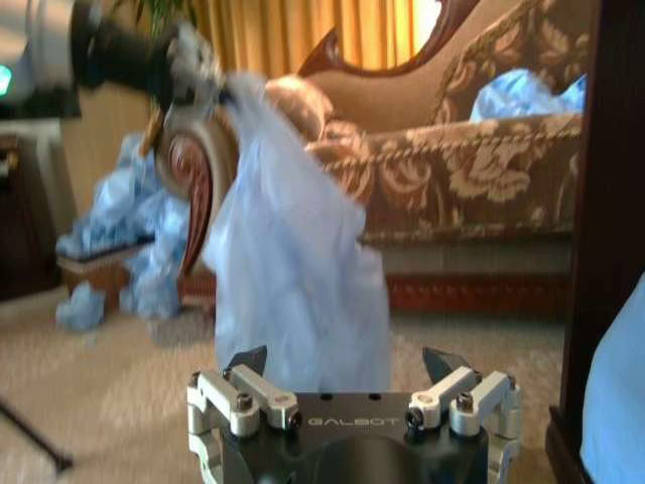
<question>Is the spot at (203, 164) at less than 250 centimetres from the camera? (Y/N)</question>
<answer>Y.</answer>
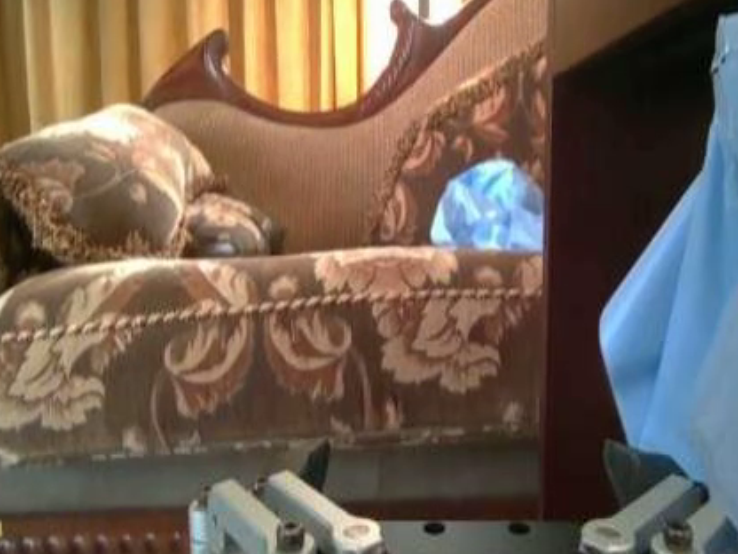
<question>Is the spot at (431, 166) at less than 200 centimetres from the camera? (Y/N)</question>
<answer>Y.</answer>
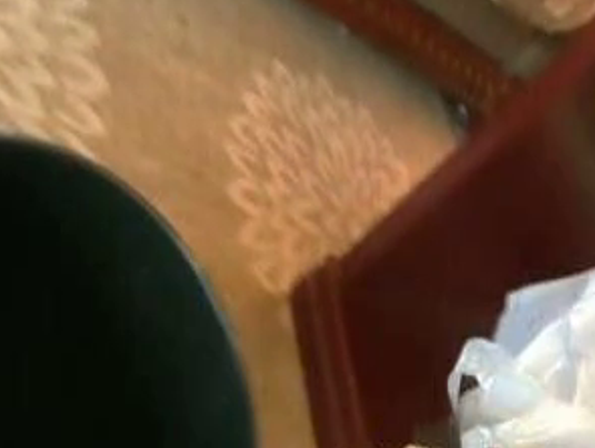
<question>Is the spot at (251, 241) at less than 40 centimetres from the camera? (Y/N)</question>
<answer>N.</answer>
